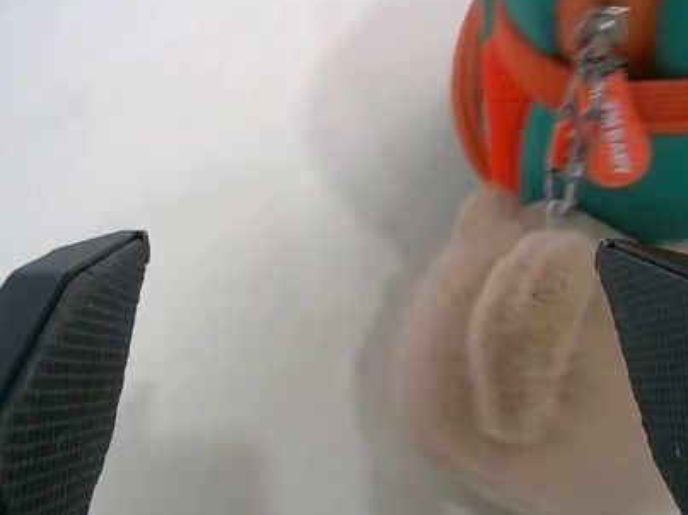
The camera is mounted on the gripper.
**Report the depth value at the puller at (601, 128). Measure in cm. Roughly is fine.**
About 13 cm

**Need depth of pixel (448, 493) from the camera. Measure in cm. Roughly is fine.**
About 16 cm

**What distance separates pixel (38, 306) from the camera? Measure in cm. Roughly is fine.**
About 7 cm

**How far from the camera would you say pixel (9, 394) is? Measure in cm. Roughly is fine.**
About 6 cm

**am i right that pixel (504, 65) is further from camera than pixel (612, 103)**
Yes

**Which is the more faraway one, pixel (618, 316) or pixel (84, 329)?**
Pixel (618, 316)

